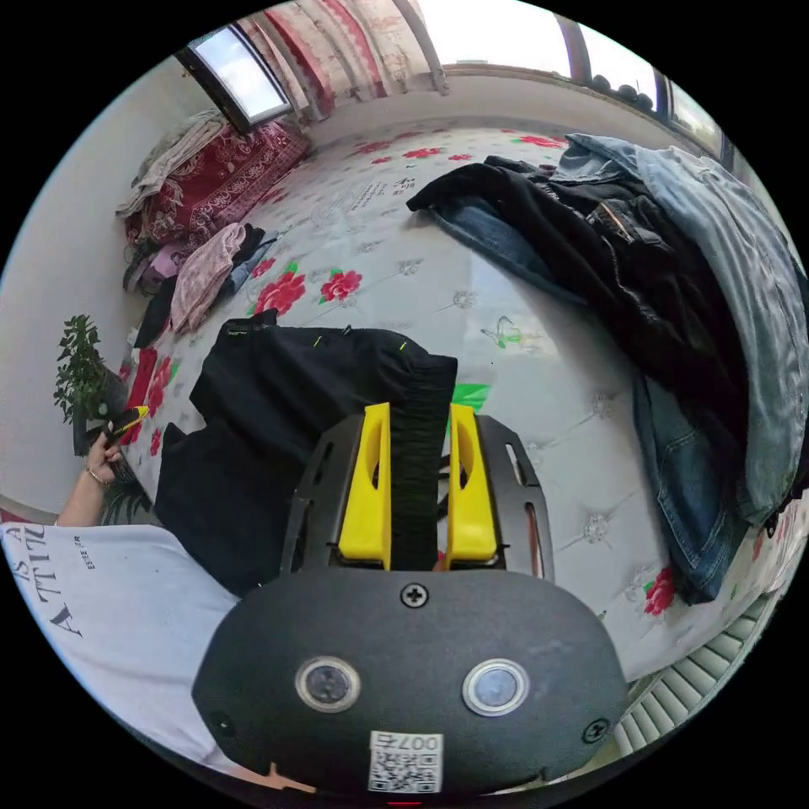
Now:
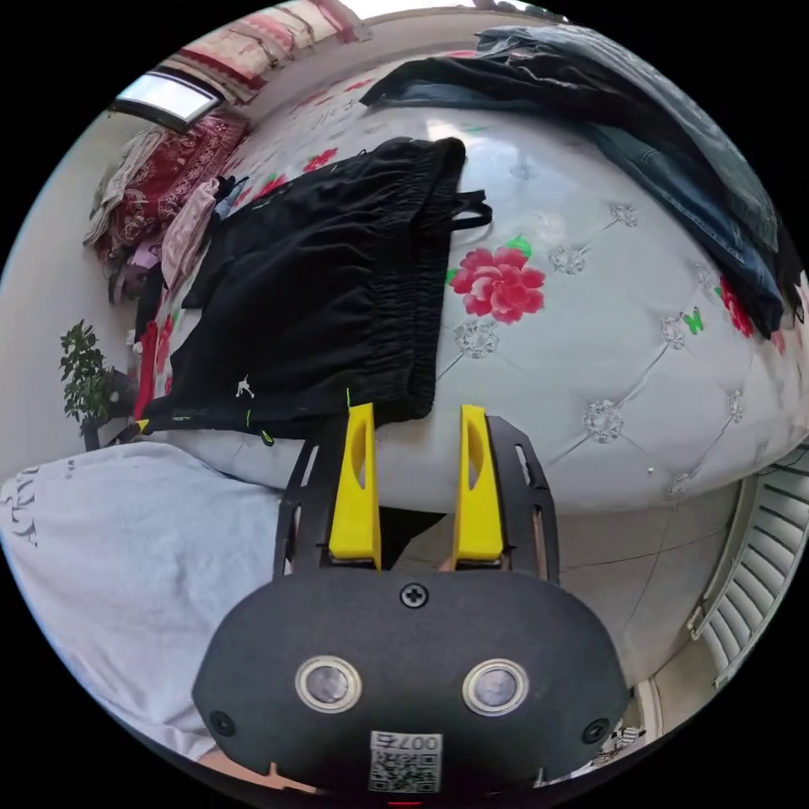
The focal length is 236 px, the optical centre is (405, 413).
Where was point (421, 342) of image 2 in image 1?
hidden
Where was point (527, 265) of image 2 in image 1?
hidden
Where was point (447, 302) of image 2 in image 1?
hidden
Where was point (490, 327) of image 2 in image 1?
hidden
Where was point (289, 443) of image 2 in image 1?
hidden
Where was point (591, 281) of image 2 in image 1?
hidden
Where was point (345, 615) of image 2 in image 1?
on the gripper
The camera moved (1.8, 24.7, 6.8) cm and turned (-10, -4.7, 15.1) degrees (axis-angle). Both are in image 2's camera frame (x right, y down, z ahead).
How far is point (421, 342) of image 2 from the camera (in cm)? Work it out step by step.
Same point in image 1: hidden, so can't triangulate
Depth by eye ~ 19.3 cm
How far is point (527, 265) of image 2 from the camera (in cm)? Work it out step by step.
Same point in image 1: hidden, so can't triangulate
Depth by eye ~ 17.2 cm
